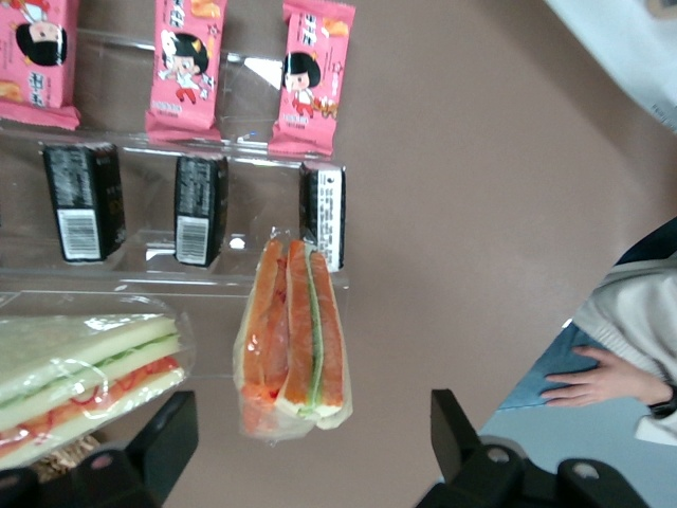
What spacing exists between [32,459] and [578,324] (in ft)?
2.153

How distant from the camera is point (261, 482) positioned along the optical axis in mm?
500

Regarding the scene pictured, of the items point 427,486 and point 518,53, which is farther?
point 427,486

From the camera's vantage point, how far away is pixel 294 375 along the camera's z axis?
19.5 centimetres

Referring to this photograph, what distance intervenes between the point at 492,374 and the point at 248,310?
1.338 ft

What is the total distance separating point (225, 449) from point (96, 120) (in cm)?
37.8

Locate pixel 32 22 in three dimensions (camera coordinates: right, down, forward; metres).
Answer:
(-0.217, -0.162, 0.283)

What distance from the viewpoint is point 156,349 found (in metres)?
0.263

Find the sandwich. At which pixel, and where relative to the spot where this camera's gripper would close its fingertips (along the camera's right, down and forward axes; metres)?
(295, 333), offset (-0.015, -0.012, 0.057)

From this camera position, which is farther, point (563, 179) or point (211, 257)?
point (563, 179)

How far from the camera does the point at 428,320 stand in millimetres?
487

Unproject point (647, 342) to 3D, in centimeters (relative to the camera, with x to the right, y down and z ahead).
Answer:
(42.8, 12.3, 56.6)

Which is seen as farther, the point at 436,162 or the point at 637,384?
the point at 637,384

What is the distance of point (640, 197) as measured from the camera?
1.637ft

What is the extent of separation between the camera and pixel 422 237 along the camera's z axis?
45.6 centimetres

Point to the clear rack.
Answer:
(138, 274)

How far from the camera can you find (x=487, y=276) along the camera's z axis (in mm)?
486

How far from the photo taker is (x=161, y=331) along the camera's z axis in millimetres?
267

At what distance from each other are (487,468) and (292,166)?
341 mm
